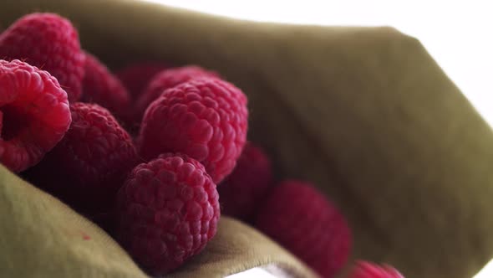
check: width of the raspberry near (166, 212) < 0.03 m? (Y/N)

Y

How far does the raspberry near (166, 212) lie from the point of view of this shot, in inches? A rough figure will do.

6 in

